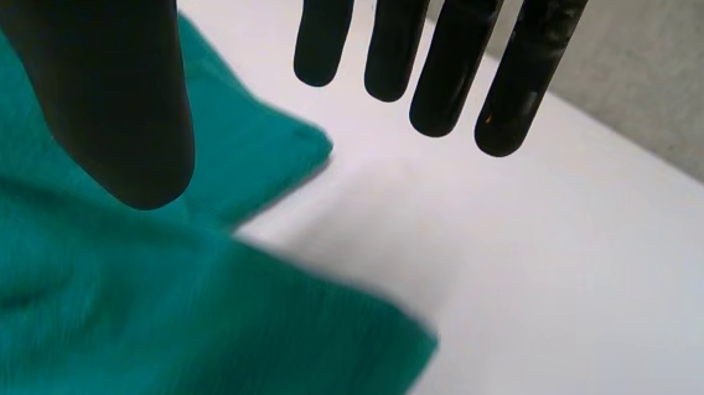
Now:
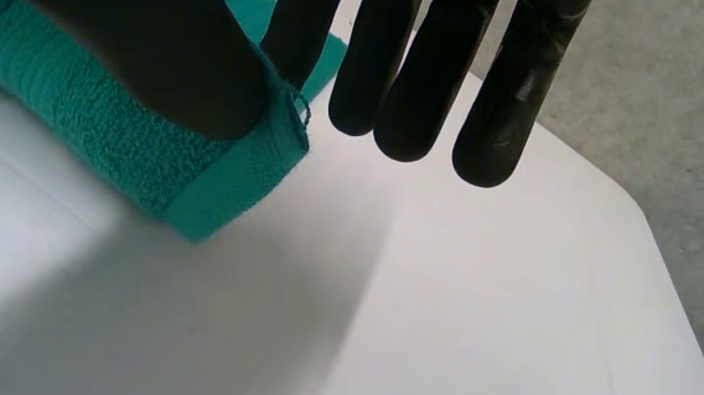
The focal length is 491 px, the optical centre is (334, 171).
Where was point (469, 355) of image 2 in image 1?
out of view
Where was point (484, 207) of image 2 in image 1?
[674, 333]
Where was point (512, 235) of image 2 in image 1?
out of view
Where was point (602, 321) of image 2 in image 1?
out of view
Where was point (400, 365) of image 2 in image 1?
out of view
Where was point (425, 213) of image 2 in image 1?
[608, 349]
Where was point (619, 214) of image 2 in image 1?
out of view
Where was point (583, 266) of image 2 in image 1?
out of view
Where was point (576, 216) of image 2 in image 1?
out of view
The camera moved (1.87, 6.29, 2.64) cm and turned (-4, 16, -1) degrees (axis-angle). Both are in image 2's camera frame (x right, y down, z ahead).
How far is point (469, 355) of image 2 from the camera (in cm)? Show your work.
Match in image 1: out of view, so can't triangulate
Estimated depth ~ 24.0 cm
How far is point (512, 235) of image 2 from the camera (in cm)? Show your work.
Match in image 1: out of view, so can't triangulate
Estimated depth ~ 35.7 cm
